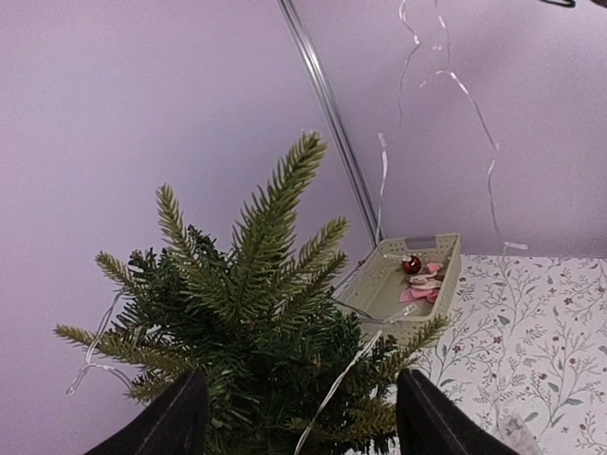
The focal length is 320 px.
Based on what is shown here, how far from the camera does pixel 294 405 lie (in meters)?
0.18

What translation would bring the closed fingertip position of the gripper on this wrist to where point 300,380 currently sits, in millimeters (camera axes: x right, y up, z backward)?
(-1, -45, -89)

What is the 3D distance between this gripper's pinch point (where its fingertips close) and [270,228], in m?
0.08

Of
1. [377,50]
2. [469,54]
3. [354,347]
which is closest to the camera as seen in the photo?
[354,347]

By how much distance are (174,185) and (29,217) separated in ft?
0.94

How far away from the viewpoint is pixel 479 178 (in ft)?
2.23

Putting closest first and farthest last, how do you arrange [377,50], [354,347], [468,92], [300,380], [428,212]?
[300,380] → [354,347] → [468,92] → [377,50] → [428,212]

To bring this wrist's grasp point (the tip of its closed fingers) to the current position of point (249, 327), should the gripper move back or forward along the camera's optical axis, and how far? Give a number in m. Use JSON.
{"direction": "forward", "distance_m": 0.092}

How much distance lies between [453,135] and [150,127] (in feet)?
2.16

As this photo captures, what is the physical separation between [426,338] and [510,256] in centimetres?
58.1

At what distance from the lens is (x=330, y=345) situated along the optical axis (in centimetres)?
20.6

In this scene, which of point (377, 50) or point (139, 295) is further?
point (377, 50)

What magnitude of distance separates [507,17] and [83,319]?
3.233ft

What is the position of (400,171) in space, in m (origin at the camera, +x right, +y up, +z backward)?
(0.268, 0.140, -0.832)

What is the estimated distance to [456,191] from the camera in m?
0.74

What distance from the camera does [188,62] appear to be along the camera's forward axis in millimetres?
609

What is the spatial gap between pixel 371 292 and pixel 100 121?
26.53 inches

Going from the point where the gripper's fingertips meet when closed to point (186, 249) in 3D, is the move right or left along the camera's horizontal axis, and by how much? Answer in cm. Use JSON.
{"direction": "left", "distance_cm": 5.8}

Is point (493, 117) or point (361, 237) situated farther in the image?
point (361, 237)

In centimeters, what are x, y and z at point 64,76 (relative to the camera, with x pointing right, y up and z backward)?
(-43.3, 26.9, -44.0)

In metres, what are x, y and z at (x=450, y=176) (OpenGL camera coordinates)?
(0.369, 0.115, -0.736)

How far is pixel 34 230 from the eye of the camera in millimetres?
422

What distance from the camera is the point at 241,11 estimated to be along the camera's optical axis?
690 millimetres

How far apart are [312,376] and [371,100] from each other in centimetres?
75.1

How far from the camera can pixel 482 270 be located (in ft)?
2.13

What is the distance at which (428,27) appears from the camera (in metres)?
0.58
